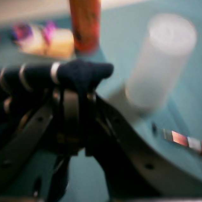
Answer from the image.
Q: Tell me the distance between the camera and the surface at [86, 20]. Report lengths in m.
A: 0.346 m
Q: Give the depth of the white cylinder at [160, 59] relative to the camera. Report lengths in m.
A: 0.260 m
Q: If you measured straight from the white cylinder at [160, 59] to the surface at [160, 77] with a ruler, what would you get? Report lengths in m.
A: 0.038 m
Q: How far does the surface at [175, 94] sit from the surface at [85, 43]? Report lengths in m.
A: 0.218 m
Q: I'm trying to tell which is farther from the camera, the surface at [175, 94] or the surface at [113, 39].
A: the surface at [113, 39]
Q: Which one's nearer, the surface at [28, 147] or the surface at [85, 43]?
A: the surface at [28, 147]
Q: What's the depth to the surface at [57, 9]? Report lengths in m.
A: 0.482 m
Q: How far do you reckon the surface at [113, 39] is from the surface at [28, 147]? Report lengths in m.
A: 0.412 m
